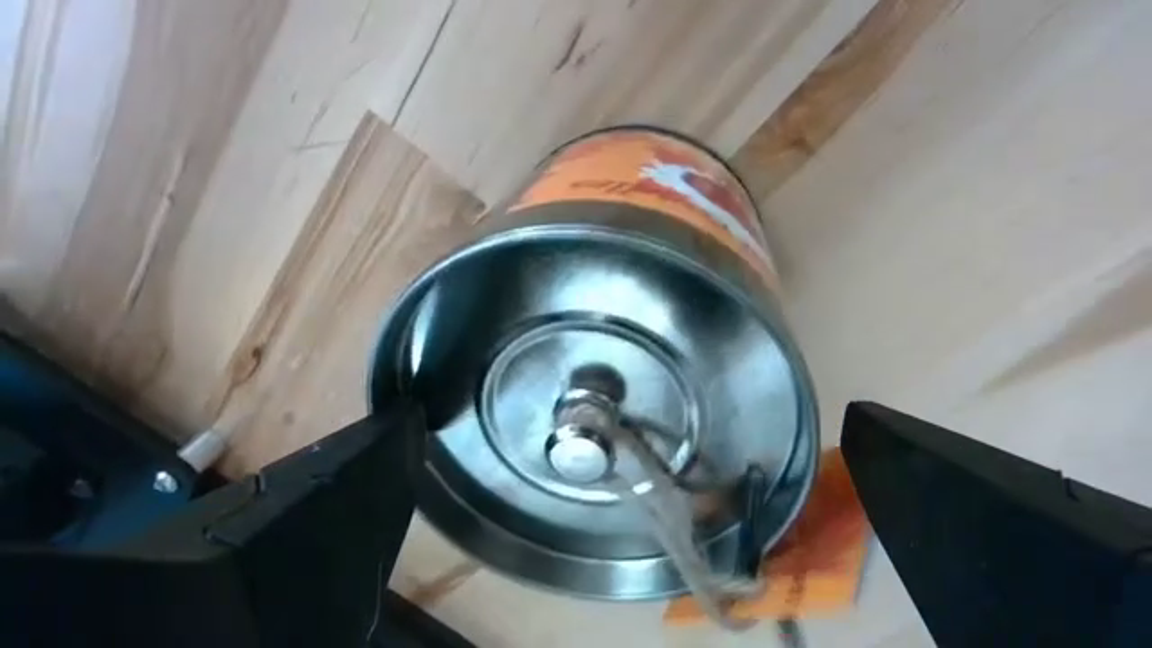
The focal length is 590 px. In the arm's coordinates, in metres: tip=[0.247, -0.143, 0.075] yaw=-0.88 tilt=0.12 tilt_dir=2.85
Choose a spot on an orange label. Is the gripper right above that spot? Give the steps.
Orange label: at (612, 170)
Spot straight below the gripper: (634, 430)
Offset right in the image ≈ -0.006 m
Offset up in the image ≈ 0.045 m
Image right, in the arm's axes = (cos(yaw), sin(yaw)) = (cos(-0.88), sin(-0.88)) = (0.637, -0.771)
Image up, in the arm's axes = (-sin(yaw), cos(yaw)) = (0.771, 0.637)
Move = offset right × image right + offset up × image up = -0.006 × (0.637, -0.771) + 0.045 × (0.771, 0.637) = (0.031, 0.033) m
Target = tip + move = (0.247, -0.143) + (0.031, 0.033) = (0.278, -0.110) m
Length of the move = √(0.031² + 0.033²) = 0.045 m
Lined up (within 0.02 m)? 0.045 ≥ 0.02, so no
